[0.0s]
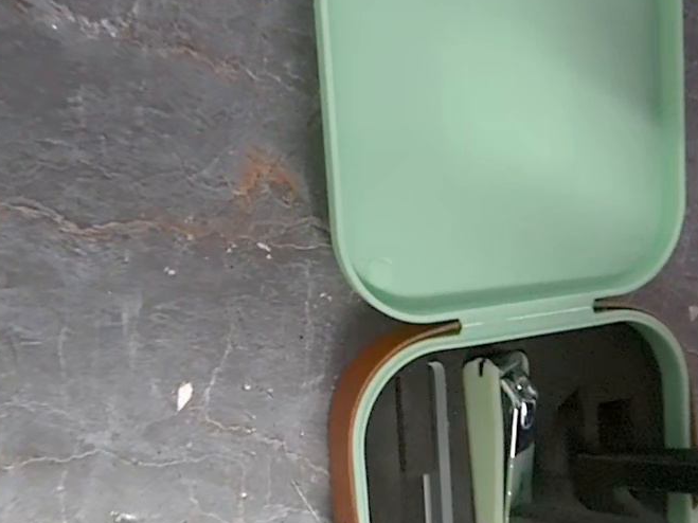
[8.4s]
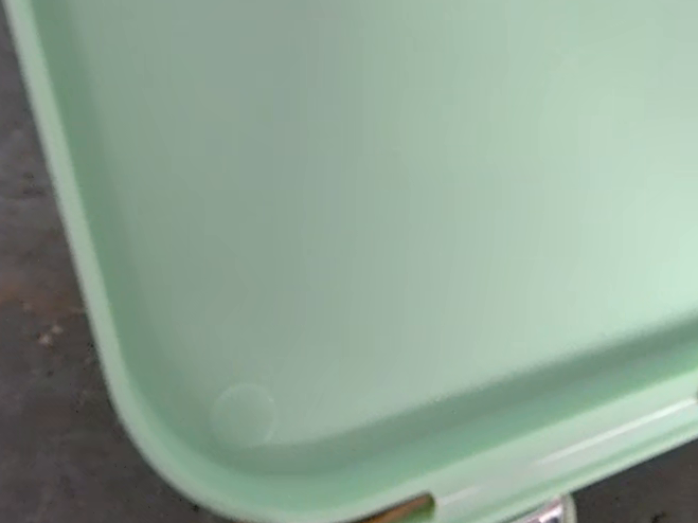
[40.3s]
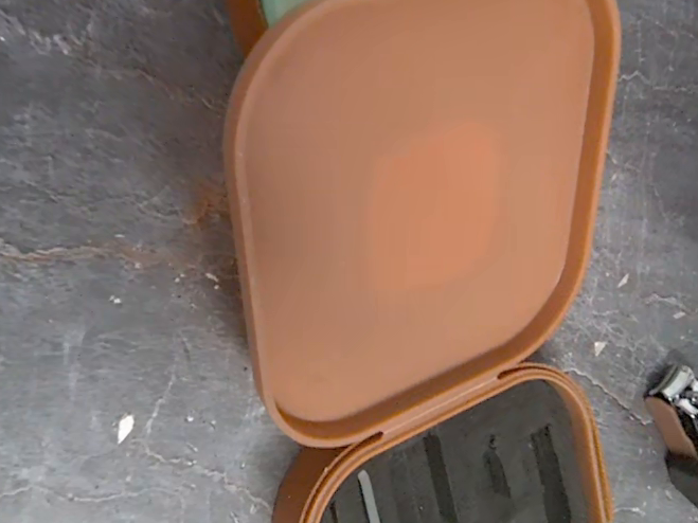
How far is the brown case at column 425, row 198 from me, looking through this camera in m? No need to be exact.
About 0.18 m from the camera.
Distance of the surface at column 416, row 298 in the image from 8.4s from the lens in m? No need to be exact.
0.08 m, roughly.
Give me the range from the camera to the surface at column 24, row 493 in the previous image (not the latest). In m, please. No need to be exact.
About 0.09 m from the camera.
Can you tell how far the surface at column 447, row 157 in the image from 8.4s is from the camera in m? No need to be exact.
It's roughly 0.08 m from the lens.
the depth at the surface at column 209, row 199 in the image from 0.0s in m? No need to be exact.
It's about 0.19 m away.
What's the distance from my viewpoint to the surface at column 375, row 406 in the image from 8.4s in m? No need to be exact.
I'd estimate 0.08 m.
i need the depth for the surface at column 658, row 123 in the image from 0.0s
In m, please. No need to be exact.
It's roughly 0.22 m from the lens.
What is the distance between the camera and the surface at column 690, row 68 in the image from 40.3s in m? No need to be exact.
Around 0.27 m.
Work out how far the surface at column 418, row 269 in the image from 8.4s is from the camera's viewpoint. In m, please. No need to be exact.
0.08 m.
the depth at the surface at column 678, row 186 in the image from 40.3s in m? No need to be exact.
0.27 m, roughly.
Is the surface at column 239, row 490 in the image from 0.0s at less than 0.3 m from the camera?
Yes.
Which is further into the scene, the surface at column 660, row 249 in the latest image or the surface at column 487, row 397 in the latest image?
The surface at column 660, row 249 in the latest image is further away.
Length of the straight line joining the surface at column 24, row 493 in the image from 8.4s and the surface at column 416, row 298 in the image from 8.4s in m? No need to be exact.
Somewhere around 0.05 m.
